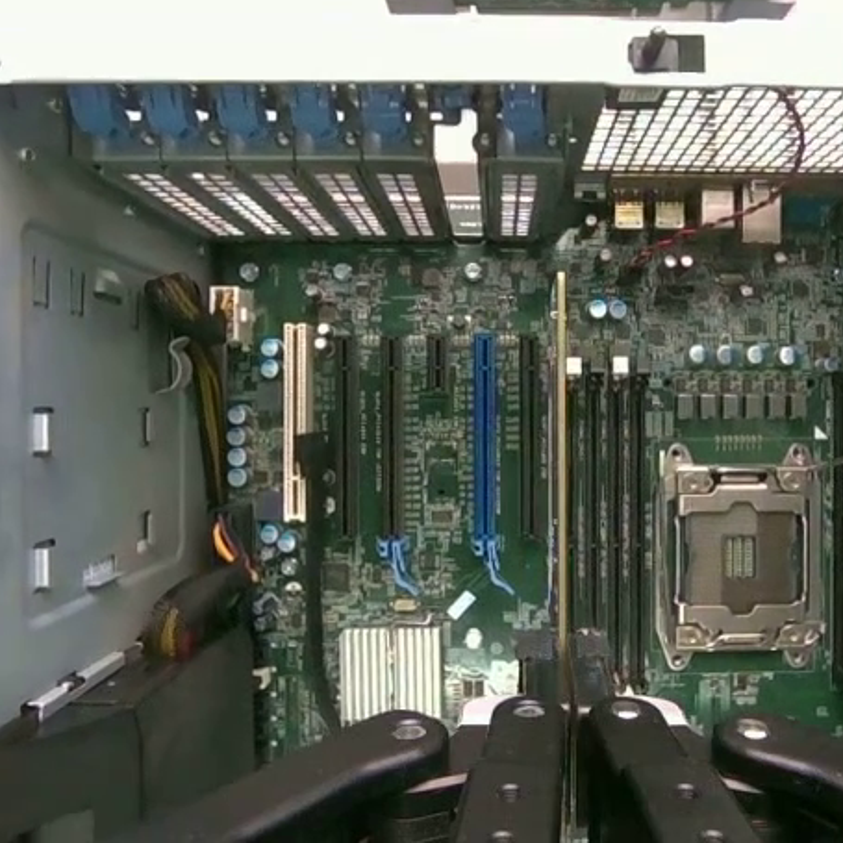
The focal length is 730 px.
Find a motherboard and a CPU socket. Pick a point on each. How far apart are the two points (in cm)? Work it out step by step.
Motherboard: pixel (734, 436), depth: about 33.4 cm
CPU socket: pixel (738, 547), depth: about 33.1 cm
Gap in the image plane: about 5.1 cm
Depth gap = 33.4 - 33.1 = 0.3 cm
Distance = sqrt(gap in the image plane^2 + depth gap^2) = sqrt(5.1^2 + 0.3^2) = 5.1 cm
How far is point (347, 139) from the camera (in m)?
0.219
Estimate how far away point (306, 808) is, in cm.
8.3
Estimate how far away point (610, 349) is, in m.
0.330
